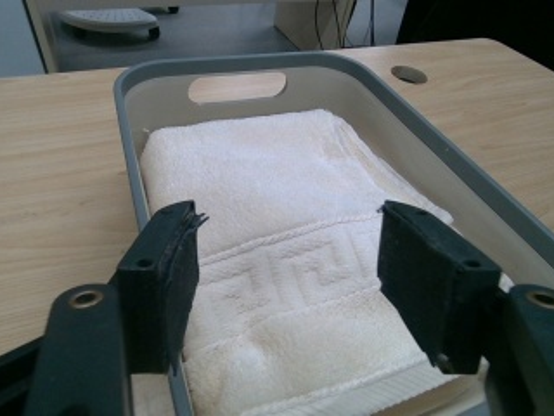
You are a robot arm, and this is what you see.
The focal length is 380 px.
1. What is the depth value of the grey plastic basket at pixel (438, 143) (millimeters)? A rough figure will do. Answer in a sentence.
It's 246 mm away.
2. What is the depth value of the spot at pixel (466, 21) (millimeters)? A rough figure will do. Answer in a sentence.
It's 1312 mm away.
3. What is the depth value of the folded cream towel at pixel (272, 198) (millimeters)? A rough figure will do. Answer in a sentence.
It's 229 mm away.
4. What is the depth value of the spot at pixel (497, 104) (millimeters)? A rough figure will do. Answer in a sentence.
It's 493 mm away.
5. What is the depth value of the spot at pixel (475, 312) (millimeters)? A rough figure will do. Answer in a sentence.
It's 73 mm away.
